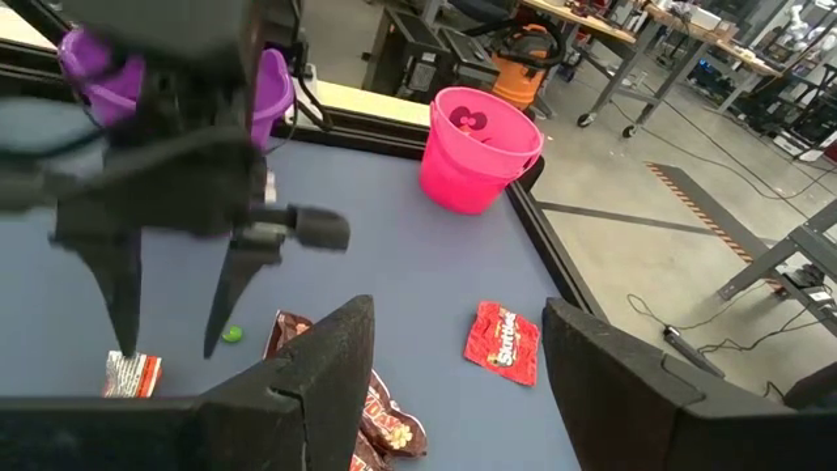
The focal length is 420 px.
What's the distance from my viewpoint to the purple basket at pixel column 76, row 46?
The z-distance from the camera to the purple basket at pixel column 76, row 46 is 30.9 cm.

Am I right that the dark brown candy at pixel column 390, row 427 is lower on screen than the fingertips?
Yes.

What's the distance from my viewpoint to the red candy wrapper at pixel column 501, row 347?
The z-distance from the camera to the red candy wrapper at pixel column 501, row 347 is 41.8 cm.

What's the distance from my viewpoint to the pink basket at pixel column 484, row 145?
The z-distance from the camera to the pink basket at pixel column 484, row 145 is 47.7 cm.

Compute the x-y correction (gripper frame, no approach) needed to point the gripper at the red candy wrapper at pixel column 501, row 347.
Aligning the claw with the red candy wrapper at pixel column 501, row 347 in the gripper's own frame takes 6.8 cm to the right and 19.2 cm down.

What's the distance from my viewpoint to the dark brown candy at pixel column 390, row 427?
The z-distance from the camera to the dark brown candy at pixel column 390, row 427 is 30.9 cm.

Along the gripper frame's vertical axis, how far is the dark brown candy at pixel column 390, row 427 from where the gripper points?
In the wrist camera image, the vertical offset of the dark brown candy at pixel column 390, row 427 from the gripper's pointing line is 18.2 cm down.

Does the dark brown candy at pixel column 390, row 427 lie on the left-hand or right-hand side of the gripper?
The dark brown candy at pixel column 390, row 427 lies to the gripper's left.

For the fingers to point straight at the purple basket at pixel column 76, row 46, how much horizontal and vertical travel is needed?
The sideways and vertical offset from the gripper's axis to the purple basket at pixel column 76, row 46 is 26.6 cm to the left and 8.0 cm up.

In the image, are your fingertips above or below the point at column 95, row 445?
In the image, the fingertips are above the point at column 95, row 445.

